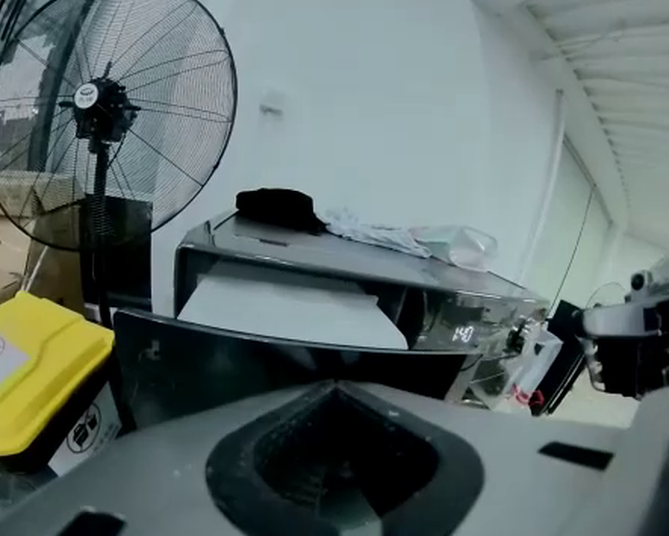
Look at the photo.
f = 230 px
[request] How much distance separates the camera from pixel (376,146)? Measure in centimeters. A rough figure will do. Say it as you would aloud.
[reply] ninety centimetres
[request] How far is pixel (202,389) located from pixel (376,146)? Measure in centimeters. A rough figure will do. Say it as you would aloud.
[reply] one hundred two centimetres
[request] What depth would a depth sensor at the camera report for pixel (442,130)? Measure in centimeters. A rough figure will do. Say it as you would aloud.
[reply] ninety-six centimetres
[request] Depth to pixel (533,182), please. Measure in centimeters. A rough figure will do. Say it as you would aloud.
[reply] one hundred twenty-nine centimetres
